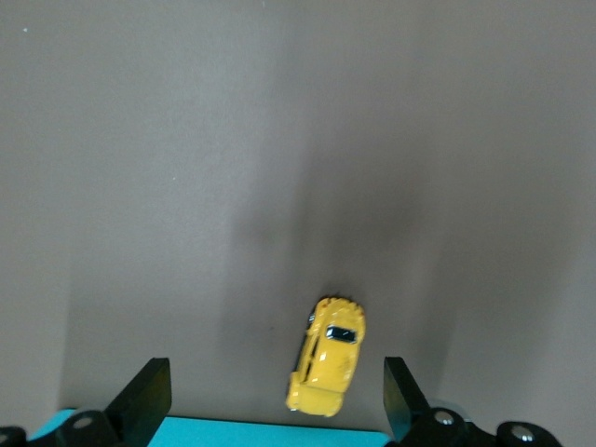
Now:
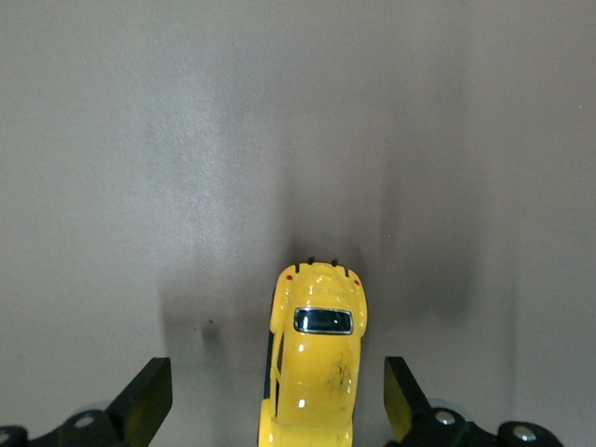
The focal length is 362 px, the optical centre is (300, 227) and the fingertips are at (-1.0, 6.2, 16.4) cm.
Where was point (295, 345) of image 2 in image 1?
[324, 345]
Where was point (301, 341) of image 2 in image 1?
[328, 344]
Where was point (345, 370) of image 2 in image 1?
[348, 362]
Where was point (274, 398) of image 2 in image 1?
[304, 372]
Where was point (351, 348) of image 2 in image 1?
[354, 351]
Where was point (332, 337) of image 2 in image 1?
[345, 343]
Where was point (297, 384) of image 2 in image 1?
[322, 366]
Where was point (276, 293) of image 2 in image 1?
[315, 313]
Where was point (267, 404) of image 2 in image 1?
[296, 375]
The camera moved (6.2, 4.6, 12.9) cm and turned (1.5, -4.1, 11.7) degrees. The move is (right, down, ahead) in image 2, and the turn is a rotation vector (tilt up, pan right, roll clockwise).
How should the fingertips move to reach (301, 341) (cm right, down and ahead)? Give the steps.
Same point in image 1: (328, 344)
Lens distortion: small
With the camera's turn undone = (328, 344) rotated by (-1.5, 4.1, -11.7) degrees = (379, 345)
Disparity in x = 379 - 301 = 78 px
Pixels from centre = 379 - 300 = 79 px
Depth = (focal length * move right - pixels from centre * move ahead) / disparity = (362 * 6.2 - 79 * 12.9) / 78 = (2244.4 - 1019.1) / 78 = 1225.3 / 78 = 15.7 cm
Right of the camera = (x - centre x) * depth / focal length = (301 - 300) * 15.7 / 362 = 0.0 cm
Down from the camera = (y - centre y) * depth / focal length = (341 - 227) * 15.7 / 362 = 4.9 cm
From the fingertips = (right, down, depth) - fingertips = (0.0, 4.9, 15.7) - (-1.0, 6.2, 16.4) = (1.0, -1.3, -0.7) cm
Would closing now pinch that exact spot? maybe
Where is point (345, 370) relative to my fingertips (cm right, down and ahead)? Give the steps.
Same point in image 1: (348, 362)
Lens distortion: small
With the camera's turn undone = (348, 362) rotated by (-1.5, 4.1, -11.7) degrees = (403, 359)
Disparity in x = 403 - 345 = 58 px
Pixels from centre = 403 - 300 = 103 px
Depth = (focal length * move right - pixels from centre * move ahead) / disparity = (362 * 6.2 - 103 * 12.9) / 58 = (2244.4 - 1328.7) / 58 = 915.7 / 58 = 15.8 cm
Right of the camera = (x - centre x) * depth / focal length = (345 - 300) * 15.8 / 362 = 2.0 cm
Down from the camera = (y - centre y) * depth / focal length = (370 - 227) * 15.8 / 362 = 6.2 cm
From the fingertips = (right, down, depth) - fingertips = (2.0, 6.2, 15.8) - (-1.0, 6.2, 16.4) = (3.0, 0.0, -0.6) cm
Would closing now pinch that exact spot? maybe
